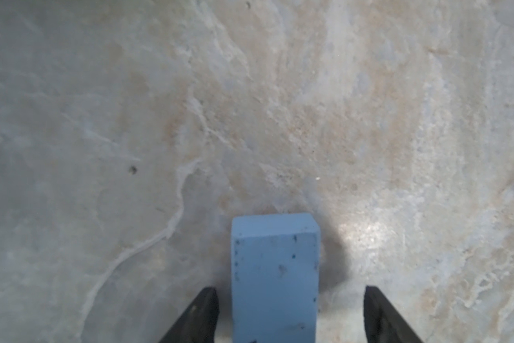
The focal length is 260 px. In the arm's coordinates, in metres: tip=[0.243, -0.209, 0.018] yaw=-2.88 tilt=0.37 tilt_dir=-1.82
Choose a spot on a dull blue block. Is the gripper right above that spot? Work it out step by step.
Dull blue block: pixel (274, 287)
Spot straight below the gripper: (291, 296)
Gap right in the image ≈ -0.008 m
Gap up in the image ≈ 0.010 m
Image right, in the arm's axes = (cos(yaw), sin(yaw)) = (cos(-2.88), sin(-2.88)) = (-0.966, -0.259)
Image up, in the arm's axes = (-sin(yaw), cos(yaw)) = (0.259, -0.966)
Move = gap right × image right + gap up × image up = -0.008 × (-0.966, -0.259) + 0.010 × (0.259, -0.966) = (0.010, -0.008) m
Target = tip + move = (0.243, -0.209) + (0.010, -0.008) = (0.253, -0.217) m
Length of the move = √(0.010² + (-0.008)²) = 0.013 m
Lined up (within 0.02 m)? 0.013 < 0.02, so yes
